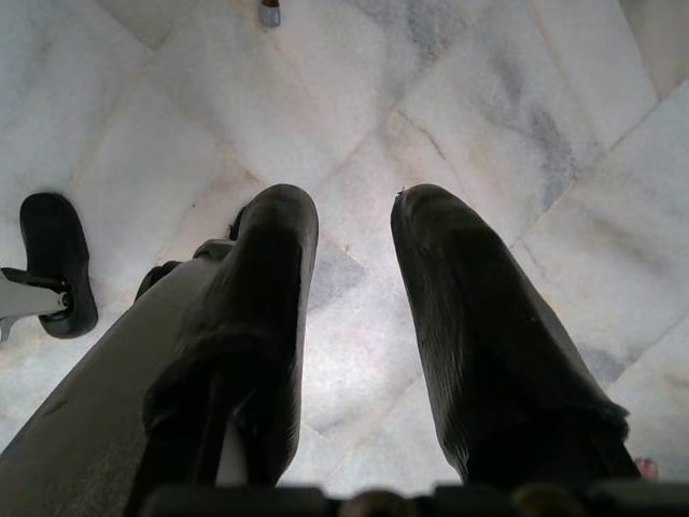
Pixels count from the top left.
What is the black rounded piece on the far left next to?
It is next to a light grey arm that reaches in from the left edge.

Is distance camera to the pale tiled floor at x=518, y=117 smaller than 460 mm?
No

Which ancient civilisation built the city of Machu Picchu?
The Inca built Machu Picchu in the 15th century.

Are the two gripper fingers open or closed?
Open, with a gap between them

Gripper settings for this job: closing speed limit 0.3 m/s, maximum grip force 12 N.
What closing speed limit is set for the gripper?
The closing speed limit is 0.3 m/s.

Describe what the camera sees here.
The camera looks down past two long, dark gripper fingers at a pale marble floor with grey and tan veining. A black rounded piece attached to a light grey arm is at the left, and a small grey-tipped object shows at the top edge. A brighter patch of floor lies between the fingers.

